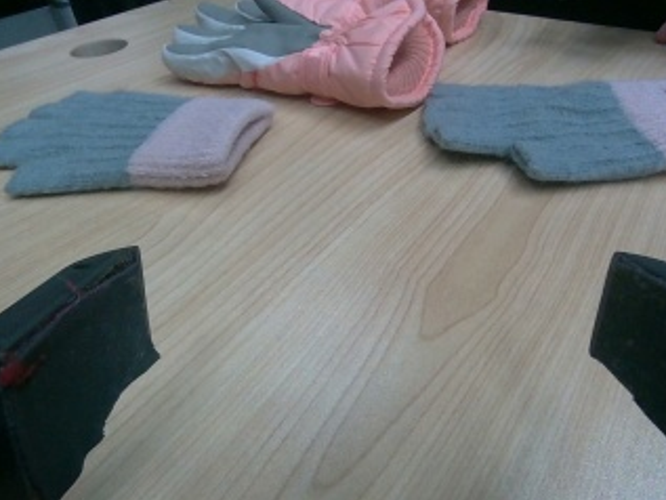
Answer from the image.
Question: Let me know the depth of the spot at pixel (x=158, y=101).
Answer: 28.2 cm.

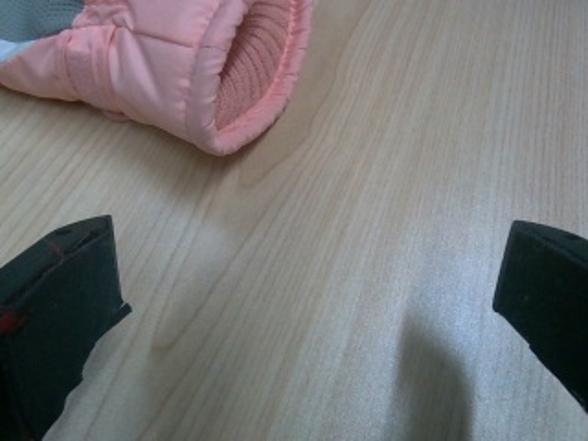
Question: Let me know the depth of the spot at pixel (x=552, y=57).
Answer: 17.9 cm.

